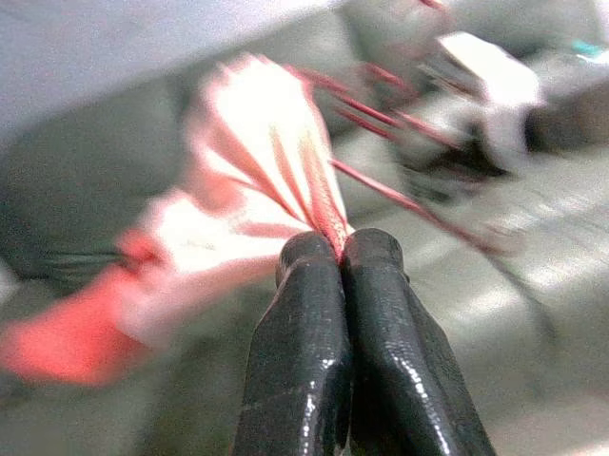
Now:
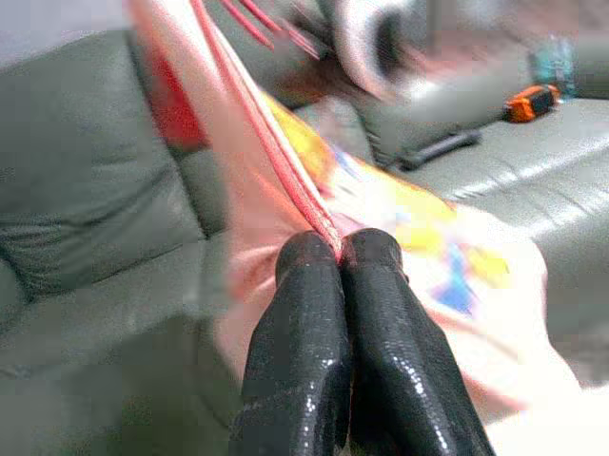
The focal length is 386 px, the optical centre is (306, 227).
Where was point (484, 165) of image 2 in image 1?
[521, 203]
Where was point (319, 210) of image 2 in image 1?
moved
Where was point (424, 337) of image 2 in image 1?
on the gripper
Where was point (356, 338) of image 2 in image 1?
on the gripper
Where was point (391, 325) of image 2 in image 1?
on the gripper
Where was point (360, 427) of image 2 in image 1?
on the gripper
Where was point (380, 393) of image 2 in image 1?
on the gripper
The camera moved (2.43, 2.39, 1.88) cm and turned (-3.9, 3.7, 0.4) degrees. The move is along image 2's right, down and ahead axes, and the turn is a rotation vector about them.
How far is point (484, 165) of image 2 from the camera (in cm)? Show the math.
In image 1: (521, 203)
Lens distortion: small
Without the rotation = (521, 203) rotated by (3.9, -3.7, -0.4) degrees = (490, 176)
Disparity in y = 176 - 165 = 11 px
Pixels from centre = 176 - 227 = -51 px
Depth = (focal length * move down - pixels from centre * move ahead) / disparity = (386 * 2.39 - (-51) * 1.88) / 11 = (922.54 - (-95.88)) / 11 = 1018.42 / 11 = 92.6 cm
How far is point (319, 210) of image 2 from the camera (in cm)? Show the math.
In image 1: it moved, so can't triangulate
Depth: about 9.9 cm
